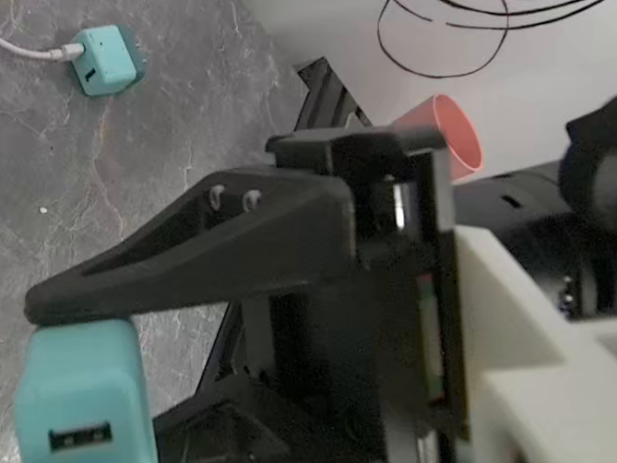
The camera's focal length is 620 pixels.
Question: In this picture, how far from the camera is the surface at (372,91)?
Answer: ~76 cm.

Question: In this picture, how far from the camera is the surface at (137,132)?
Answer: ~45 cm.

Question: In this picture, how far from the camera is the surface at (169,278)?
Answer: ~14 cm.

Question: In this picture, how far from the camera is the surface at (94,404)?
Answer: ~12 cm.

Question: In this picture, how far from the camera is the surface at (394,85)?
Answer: ~75 cm.

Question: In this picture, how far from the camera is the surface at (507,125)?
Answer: ~76 cm.

